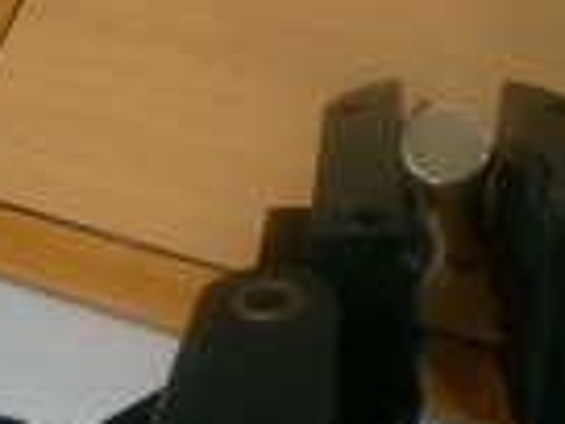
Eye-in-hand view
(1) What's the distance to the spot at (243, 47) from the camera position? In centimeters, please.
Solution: 14.0
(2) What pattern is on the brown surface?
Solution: Fine wood grain
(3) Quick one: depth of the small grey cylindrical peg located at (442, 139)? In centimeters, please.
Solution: 9.3
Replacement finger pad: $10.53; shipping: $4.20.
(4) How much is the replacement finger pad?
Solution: $10.53
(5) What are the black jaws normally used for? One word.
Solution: Gripping
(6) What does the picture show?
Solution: A blurry view of a black gripper with a round silvery object between its jaws, above a light brown wooden surface.
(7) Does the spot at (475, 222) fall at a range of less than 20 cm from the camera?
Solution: Yes.
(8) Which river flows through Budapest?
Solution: The Danube flows through Budapest.
